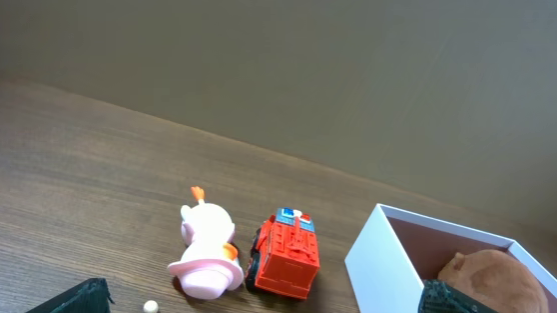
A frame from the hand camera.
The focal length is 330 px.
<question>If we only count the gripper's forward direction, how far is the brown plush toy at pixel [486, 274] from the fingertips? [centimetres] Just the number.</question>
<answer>19.6</answer>
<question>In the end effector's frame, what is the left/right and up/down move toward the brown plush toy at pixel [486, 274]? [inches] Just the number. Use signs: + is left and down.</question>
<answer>[-9.4, 6.8]</answer>
